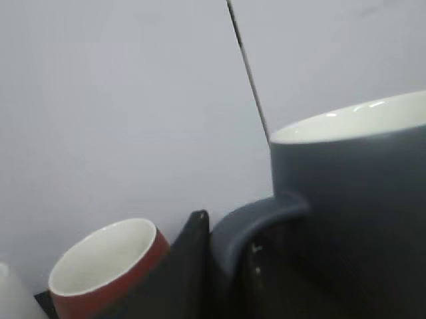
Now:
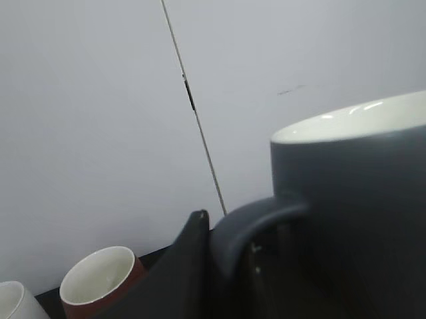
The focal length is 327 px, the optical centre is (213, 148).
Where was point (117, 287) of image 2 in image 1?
[125, 268]
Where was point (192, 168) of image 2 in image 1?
[233, 130]
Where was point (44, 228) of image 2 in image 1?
[52, 204]
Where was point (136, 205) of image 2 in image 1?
[163, 178]
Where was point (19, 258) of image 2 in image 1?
[22, 241]
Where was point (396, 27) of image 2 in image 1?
out of view
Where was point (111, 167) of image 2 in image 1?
[131, 127]
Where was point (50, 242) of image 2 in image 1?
[59, 223]
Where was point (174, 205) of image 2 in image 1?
[210, 178]
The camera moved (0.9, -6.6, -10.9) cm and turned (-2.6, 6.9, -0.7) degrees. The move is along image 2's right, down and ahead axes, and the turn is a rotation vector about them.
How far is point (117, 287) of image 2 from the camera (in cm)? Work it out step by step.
In image 1: (125, 268)
Lens distortion: small
With the camera's turn undone = (125, 268) rotated by (2.6, -6.9, 0.7) degrees = (81, 255)
Shift in x = 81 - 117 = -36 px
Pixels from centre = 81 - 213 = -132 px
Depth = (focal length × move right - pixels from centre × move ahead) / shift = (327 × 0.9 - (-132) × (-10.9)) / (-36) = (294.3 - 1438.8) / (-36) = -1144.5 / (-36) = 31.8 cm
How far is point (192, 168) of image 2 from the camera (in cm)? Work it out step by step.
In image 1: (233, 130)
Lens distortion: small
With the camera's turn undone = (233, 130) rotated by (2.6, -6.9, 0.7) degrees = (194, 115)
Shift in y = 115 - 168 = -53 px
Pixels from centre = 115 - 148 = -33 px
Depth = (focal length × move down - pixels from centre × move ahead) / shift = (327 × (-6.6) - (-33) × (-10.9)) / (-53) = (-2158.2 - 359.7) / (-53) = -2517.9 / (-53) = 47.5 cm
